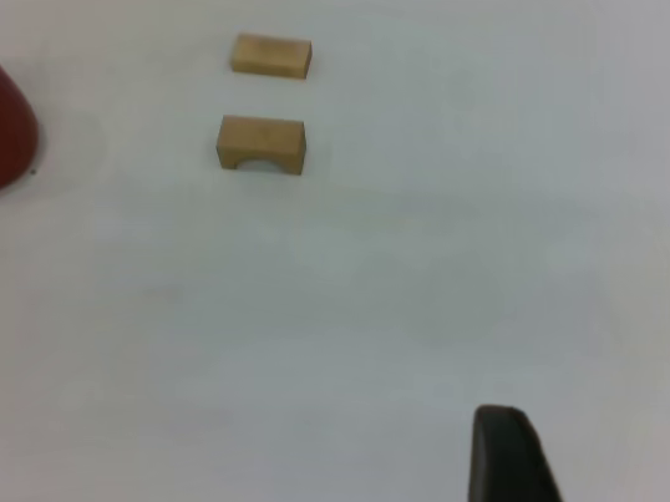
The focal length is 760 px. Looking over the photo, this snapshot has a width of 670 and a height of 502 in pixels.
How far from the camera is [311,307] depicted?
0.51 meters

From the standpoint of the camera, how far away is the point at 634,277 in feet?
1.71

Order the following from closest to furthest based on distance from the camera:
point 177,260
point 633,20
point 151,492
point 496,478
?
point 496,478, point 151,492, point 177,260, point 633,20

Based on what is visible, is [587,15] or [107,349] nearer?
[107,349]

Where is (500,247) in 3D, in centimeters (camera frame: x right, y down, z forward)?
(11.5, -0.3, 53.1)

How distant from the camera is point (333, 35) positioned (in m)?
0.63

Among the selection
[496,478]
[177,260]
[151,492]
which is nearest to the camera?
[496,478]

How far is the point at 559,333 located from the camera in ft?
1.64

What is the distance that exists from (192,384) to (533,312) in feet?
0.75

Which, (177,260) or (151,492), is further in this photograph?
(177,260)

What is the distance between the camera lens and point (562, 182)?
1.826 ft

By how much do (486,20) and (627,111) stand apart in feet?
0.45

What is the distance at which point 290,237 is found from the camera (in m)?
0.54

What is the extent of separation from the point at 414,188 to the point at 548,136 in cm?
11.3

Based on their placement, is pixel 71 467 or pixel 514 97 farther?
pixel 514 97

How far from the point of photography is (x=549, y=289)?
515mm

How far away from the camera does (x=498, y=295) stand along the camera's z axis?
1.684ft

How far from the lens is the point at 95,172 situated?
1.843ft

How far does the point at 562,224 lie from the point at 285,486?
26.2 cm

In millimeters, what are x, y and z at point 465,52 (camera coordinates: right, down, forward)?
(105, -160, 616)

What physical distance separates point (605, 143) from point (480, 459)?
509mm

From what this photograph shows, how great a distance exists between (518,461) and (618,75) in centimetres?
56.3

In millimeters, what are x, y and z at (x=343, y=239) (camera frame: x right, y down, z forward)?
(6, -8, 534)
